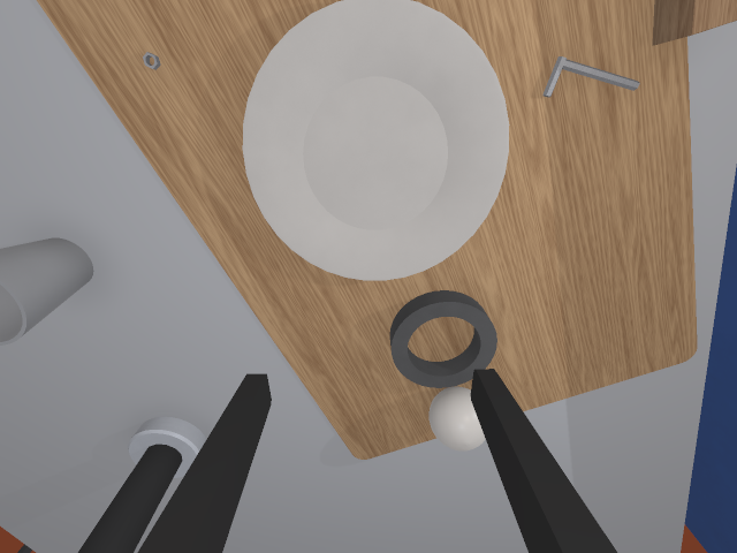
Prompt: The cube: lateral and vertical shift needed to align the TCP in millimeters?
Response: Right 215 mm, up 148 mm

Prompt: Can you confirm the cup lies to the right of the end effector? Yes or no?
Response: No

Prompt: Test item: indicate whether the nut is located left or right of the gripper.
Response: Left

Prompt: If the hand keeps moving straight where it points, how far until the fingertips are level with the ball in millimeters?
Response: 162 mm

